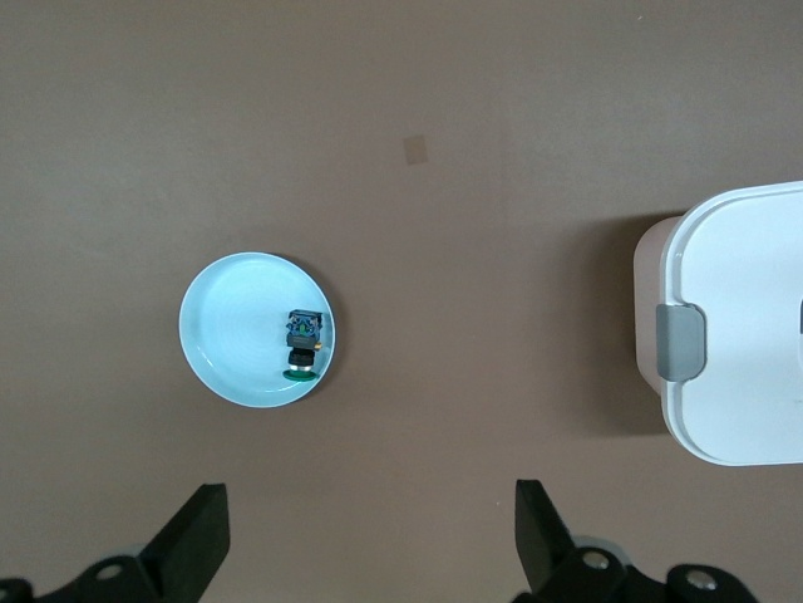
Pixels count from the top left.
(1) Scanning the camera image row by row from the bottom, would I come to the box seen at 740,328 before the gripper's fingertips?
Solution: No.
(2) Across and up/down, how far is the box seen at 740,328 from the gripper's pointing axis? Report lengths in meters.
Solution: It's 0.283 m right and 0.025 m up.
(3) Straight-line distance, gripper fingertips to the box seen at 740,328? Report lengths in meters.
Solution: My estimate: 0.366 m.
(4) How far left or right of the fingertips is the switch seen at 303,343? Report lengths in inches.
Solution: For the switch seen at 303,343: 4.2 in left.
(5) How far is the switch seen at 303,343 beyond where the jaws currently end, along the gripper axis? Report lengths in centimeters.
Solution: The switch seen at 303,343: 38.3 cm.
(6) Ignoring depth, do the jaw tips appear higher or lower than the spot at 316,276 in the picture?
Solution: In the picture, the jaw tips appear lower than the spot at 316,276.
